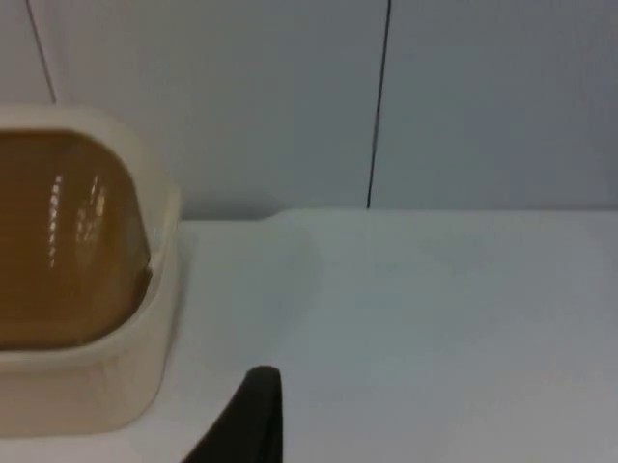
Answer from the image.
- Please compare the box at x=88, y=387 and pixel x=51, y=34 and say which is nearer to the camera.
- The box at x=88, y=387.
